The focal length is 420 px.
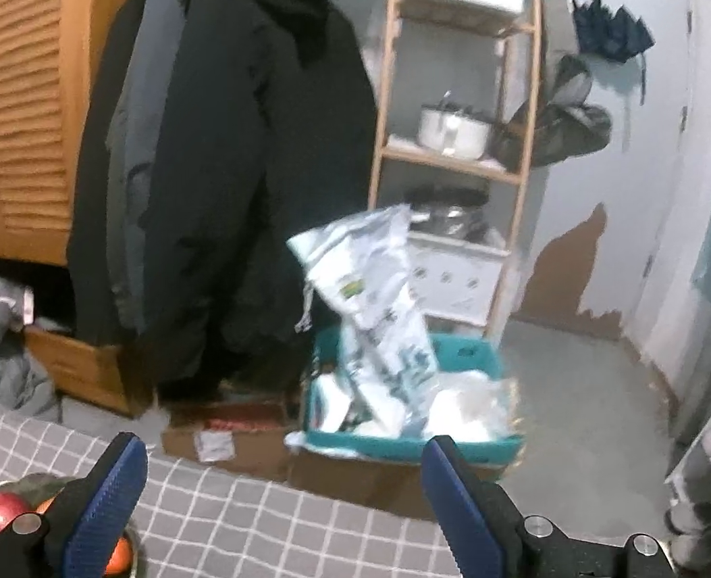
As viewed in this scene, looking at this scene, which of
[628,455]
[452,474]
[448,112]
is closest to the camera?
[452,474]

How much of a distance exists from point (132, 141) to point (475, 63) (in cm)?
82.1

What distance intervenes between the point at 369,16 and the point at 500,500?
1.102 m

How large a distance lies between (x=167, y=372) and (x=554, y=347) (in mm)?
1495

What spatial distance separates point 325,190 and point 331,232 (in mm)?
117

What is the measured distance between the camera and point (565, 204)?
151.7 centimetres

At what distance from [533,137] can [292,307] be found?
0.603 metres

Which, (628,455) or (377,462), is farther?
(628,455)

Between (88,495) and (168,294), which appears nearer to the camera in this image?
(88,495)

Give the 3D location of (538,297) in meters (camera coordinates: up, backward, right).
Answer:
(-0.019, -1.707, 0.807)

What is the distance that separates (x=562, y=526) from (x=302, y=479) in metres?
0.715

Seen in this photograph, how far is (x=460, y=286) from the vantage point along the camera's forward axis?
819mm

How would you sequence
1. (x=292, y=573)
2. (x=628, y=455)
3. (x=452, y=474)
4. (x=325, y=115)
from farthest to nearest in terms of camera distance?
(x=628, y=455)
(x=325, y=115)
(x=292, y=573)
(x=452, y=474)

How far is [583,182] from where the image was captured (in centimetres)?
146.7

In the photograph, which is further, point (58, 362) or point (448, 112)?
point (58, 362)

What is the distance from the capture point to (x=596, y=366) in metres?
1.517

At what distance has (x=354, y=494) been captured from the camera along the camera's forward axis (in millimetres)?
637

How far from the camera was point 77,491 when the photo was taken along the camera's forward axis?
0.069 meters

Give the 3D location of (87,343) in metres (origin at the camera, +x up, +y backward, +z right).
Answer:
(-0.095, -0.675, -0.510)

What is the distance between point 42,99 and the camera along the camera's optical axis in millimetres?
569

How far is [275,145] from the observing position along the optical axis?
0.603 metres

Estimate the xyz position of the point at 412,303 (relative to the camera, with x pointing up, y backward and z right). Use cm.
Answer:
(-2.5, -74.8, 10.2)

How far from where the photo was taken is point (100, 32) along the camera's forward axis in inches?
21.27
